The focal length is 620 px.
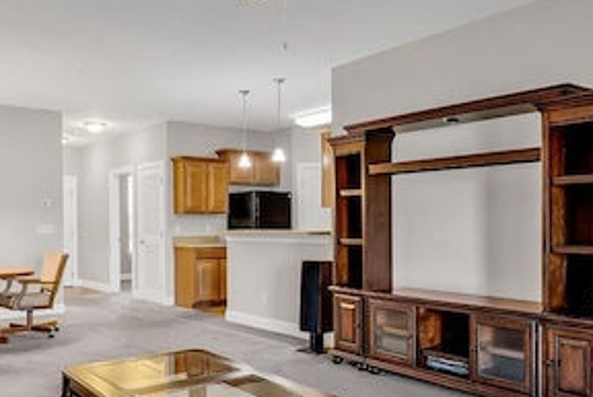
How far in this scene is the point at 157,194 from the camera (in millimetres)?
9166

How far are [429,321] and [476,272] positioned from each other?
0.53 m

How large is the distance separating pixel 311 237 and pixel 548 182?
114 inches

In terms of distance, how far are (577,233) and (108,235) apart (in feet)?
26.6

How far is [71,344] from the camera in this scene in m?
5.93

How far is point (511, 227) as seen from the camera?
4459 mm

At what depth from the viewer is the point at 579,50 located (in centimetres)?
414

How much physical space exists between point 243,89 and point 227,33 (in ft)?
6.51

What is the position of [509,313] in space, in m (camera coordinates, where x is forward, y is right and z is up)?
(3.84, 1.32, -0.72)

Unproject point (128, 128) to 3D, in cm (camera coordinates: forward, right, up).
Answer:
(955, -257, 105)

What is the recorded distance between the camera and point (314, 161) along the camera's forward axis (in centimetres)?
926

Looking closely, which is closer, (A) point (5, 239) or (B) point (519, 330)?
(B) point (519, 330)

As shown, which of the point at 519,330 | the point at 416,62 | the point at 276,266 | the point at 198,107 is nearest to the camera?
the point at 519,330

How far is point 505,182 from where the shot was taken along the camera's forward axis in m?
4.51

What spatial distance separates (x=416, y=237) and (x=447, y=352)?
1097mm

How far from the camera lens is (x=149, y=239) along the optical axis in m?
9.38

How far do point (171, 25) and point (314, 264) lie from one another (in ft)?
7.63

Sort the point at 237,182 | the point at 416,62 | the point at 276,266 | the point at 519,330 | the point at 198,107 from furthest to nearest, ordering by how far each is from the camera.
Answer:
the point at 237,182 > the point at 198,107 > the point at 276,266 > the point at 416,62 > the point at 519,330

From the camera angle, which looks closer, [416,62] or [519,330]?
[519,330]

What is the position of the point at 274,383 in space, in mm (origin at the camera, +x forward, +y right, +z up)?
(2742, -98, -833)

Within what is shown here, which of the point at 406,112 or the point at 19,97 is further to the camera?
the point at 19,97

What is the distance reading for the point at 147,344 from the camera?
590cm

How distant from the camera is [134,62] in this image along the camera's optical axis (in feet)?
19.0
